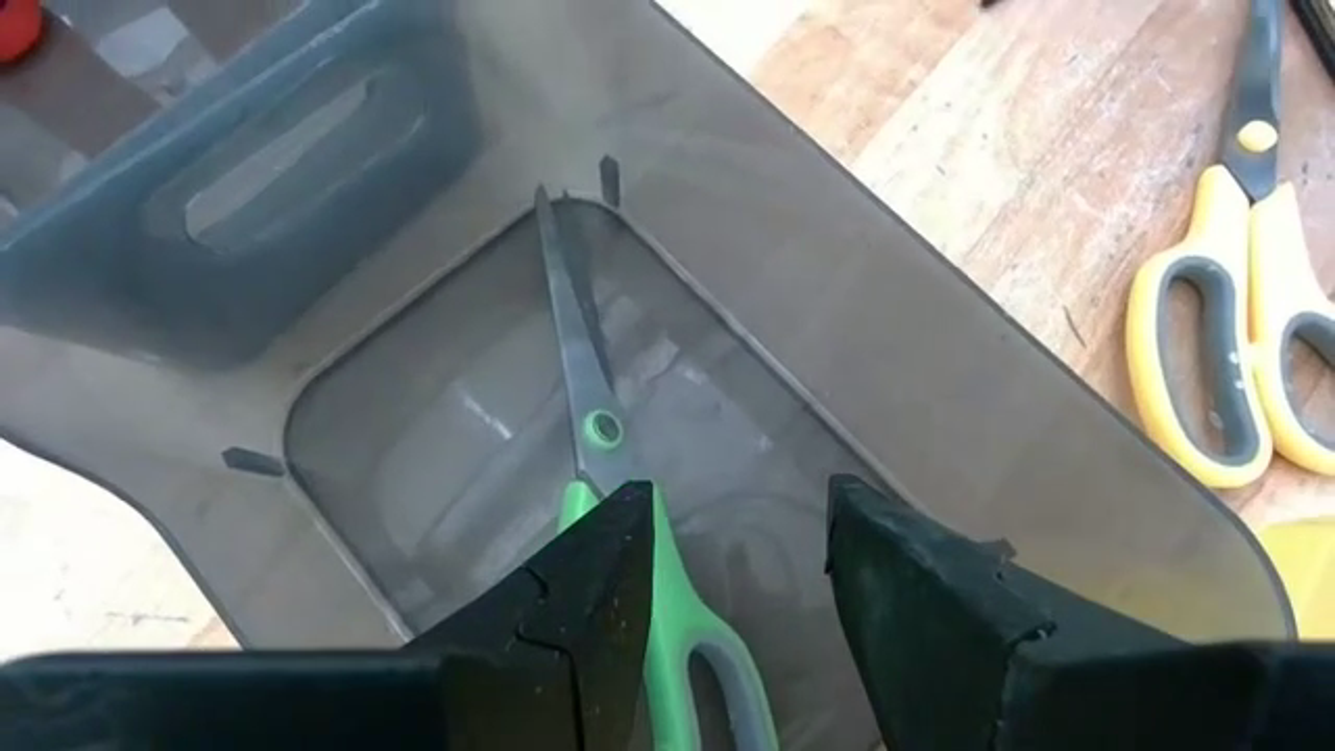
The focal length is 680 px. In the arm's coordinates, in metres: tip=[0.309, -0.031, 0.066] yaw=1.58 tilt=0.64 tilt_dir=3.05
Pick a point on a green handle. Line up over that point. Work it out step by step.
Green handle: at (689, 647)
Where the gripper would land: (690, 534)
Gap right in the image ≈ -0.003 m
Gap up in the image ≈ -0.027 m
Image right, in the arm's axes = (cos(yaw), sin(yaw)) = (cos(1.58), sin(1.58)) = (-0.009, 1.000)
Image up, in the arm's axes = (-sin(yaw), cos(yaw)) = (-1.000, -0.009)
Move = gap right × image right + gap up × image up = -0.003 × (-0.009, 1.000) + (-0.027) × (-1.000, -0.009) = (0.027, -0.003) m
Goal = tip + move = (0.309, -0.031) + (0.027, -0.003) = (0.336, -0.034) m
Length of the move = √(0.027² + (-0.003)²) = 0.027 m
Already lined up (within 0.02 m)? 0.027 ≥ 0.02, so no
